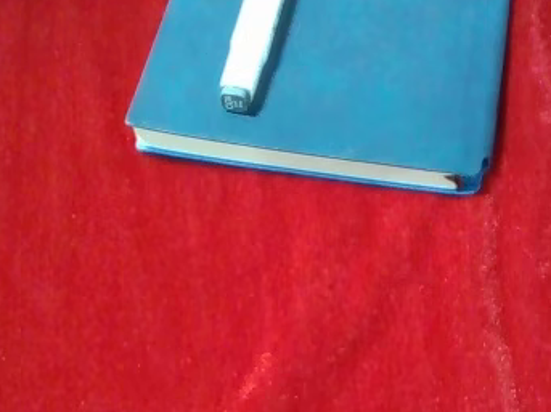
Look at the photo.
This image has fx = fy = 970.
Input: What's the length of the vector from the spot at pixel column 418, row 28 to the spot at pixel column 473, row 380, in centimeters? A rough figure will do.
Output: 17 cm.
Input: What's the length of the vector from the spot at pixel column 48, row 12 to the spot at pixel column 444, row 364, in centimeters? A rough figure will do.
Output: 26 cm.
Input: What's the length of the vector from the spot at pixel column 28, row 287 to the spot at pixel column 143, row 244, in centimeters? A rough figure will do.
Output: 5 cm.
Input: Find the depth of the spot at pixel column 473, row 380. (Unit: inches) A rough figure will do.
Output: 15 in.
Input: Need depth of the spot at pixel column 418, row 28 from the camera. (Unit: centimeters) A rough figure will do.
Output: 46 cm.
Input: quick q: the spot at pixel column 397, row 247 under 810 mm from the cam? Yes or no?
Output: Yes.
